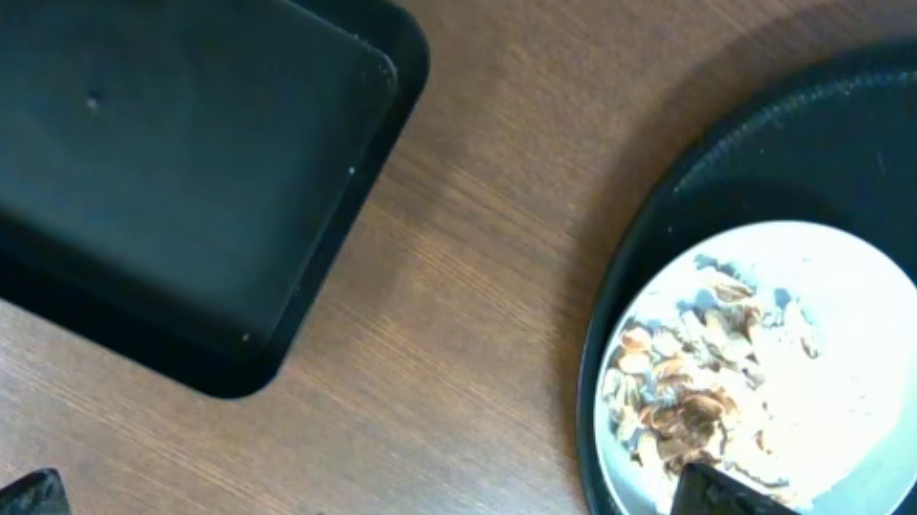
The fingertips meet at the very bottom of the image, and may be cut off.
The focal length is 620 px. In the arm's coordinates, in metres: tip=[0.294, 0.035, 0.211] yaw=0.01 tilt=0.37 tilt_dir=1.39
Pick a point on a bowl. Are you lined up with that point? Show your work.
Bowl: at (803, 261)
Going straight down, the gripper lands at: (343, 308)
Offset right in the picture ~ 0.239 m
Offset up in the picture ~ 0.026 m
Picture right, in the arm's axes = (cos(yaw), sin(yaw)) = (cos(0.01), sin(0.01)) = (1.000, 0.010)
Picture up, in the arm's axes = (-sin(yaw), cos(yaw)) = (-0.010, 1.000)
Move = offset right * picture right + offset up * picture up = 0.239 * (1.000, 0.010) + 0.026 * (-0.010, 1.000) = (0.239, 0.028) m
Goal = tip + move = (0.294, 0.035) + (0.239, 0.028) = (0.533, 0.063) m
Length of the move = sqrt(0.239**2 + 0.028**2) = 0.241 m
Lined up (within 0.02 m)? 0.241 >= 0.02, so no
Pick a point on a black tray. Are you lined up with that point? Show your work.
Black tray: at (92, 113)
Going straight down, the gripper lands at: (343, 308)
Offset right in the picture ~ -0.119 m
Offset up in the picture ~ 0.094 m
Picture right, in the arm's axes = (cos(yaw), sin(yaw)) = (cos(0.01), sin(0.01)) = (1.000, 0.010)
Picture up, in the arm's axes = (-sin(yaw), cos(yaw)) = (-0.010, 1.000)
Move = offset right * picture right + offset up * picture up = -0.119 * (1.000, 0.010) + 0.094 * (-0.010, 1.000) = (-0.120, 0.093) m
Goal = tip + move = (0.294, 0.035) + (-0.120, 0.093) = (0.174, 0.128) m
Length of the move = sqrt((-0.120)**2 + 0.093**2) = 0.152 m
Lined up (within 0.02 m)? 0.152 >= 0.02, so no
